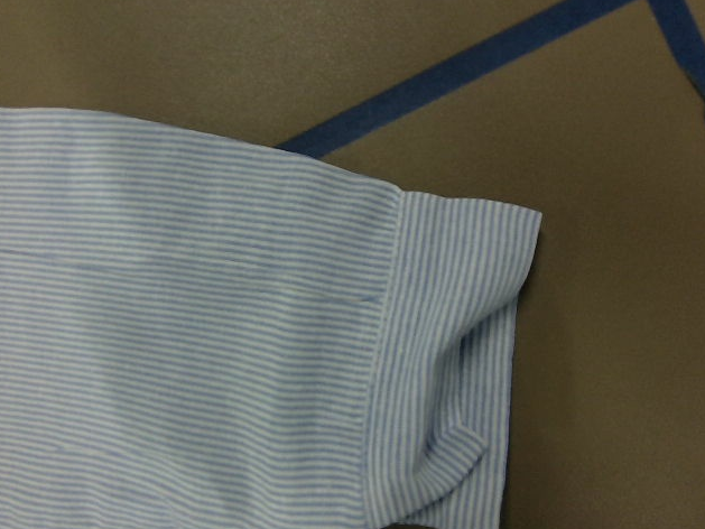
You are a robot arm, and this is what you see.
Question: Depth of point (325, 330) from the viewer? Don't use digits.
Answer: Seventeen centimetres.

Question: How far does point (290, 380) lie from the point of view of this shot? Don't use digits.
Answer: Seventeen centimetres.

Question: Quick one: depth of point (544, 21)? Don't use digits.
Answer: Sixteen centimetres.

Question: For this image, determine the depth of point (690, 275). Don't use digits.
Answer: Sixteen centimetres.

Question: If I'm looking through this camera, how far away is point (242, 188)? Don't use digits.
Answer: Seventeen centimetres.

